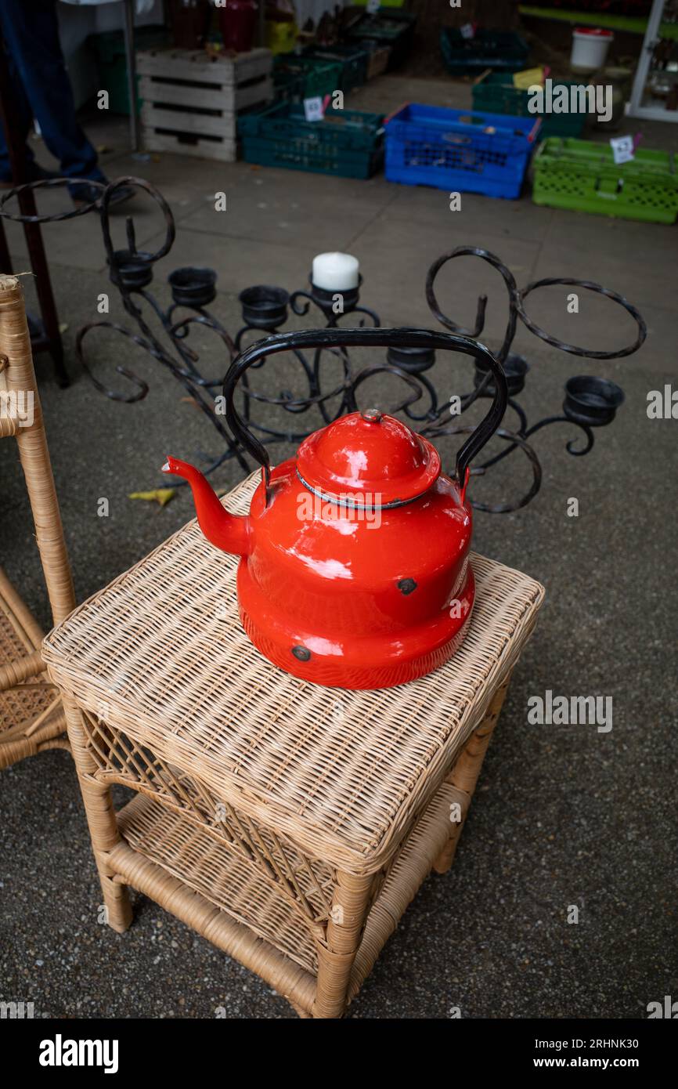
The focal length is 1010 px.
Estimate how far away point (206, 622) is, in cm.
155.8
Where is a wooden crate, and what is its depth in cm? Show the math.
Pixel: (200, 98)
Edges: (142, 117), (271, 76)
Size in the image = √((271 − 142)² + (117 − 76)²) = 135 px
Real size ≈ 52.1 cm
Distance = focal length × real size ÷ size in the image = 1010 × 52.1 ÷ 135 = 389.8 cm
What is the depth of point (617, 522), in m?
2.349
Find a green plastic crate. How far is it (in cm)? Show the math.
Pixel: (314, 141)
Edges: (239, 134), (382, 146)
Size in the image = √((382 − 239)² + (146 − 134)²) = 144 px
Real size ≈ 55.9 cm
Distance = focal length × real size ÷ size in the image = 1010 × 55.9 ÷ 144 = 392.1 cm
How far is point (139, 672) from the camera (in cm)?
150.4
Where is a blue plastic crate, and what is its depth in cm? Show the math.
Pixel: (459, 150)
Edges: (387, 144), (530, 155)
Size in the image = √((530 − 387)² + (155 − 144)²) = 143 px
Real size ≈ 53.8 cm
Distance = focal length × real size ÷ size in the image = 1010 × 53.8 ÷ 143 = 380.0 cm
